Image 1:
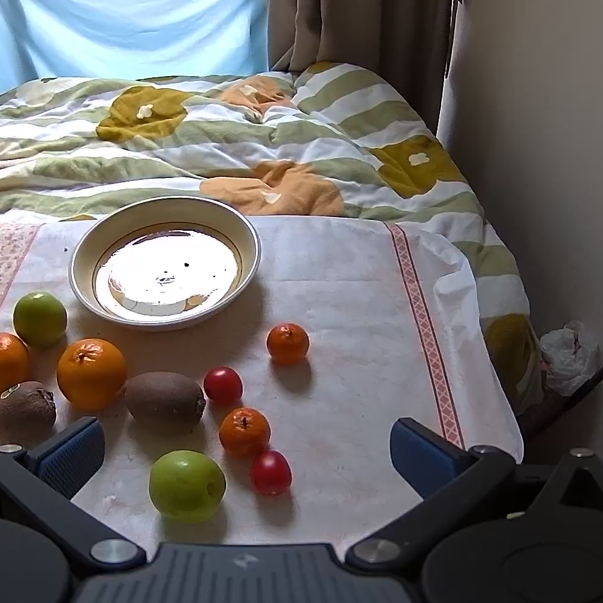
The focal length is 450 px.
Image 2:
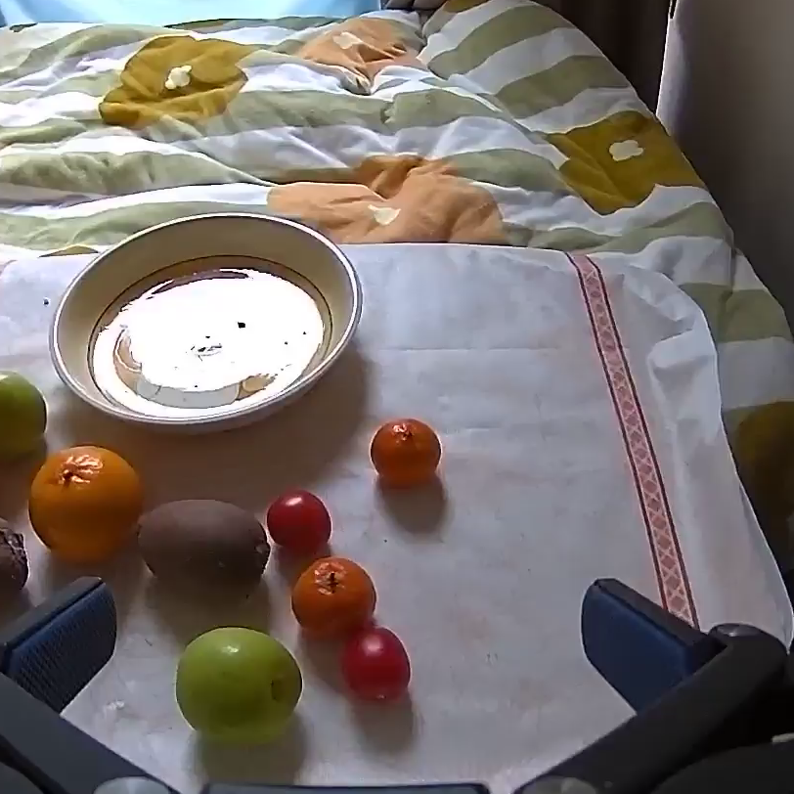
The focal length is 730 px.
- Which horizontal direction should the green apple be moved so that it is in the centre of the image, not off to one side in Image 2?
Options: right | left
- right
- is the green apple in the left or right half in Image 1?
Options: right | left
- left
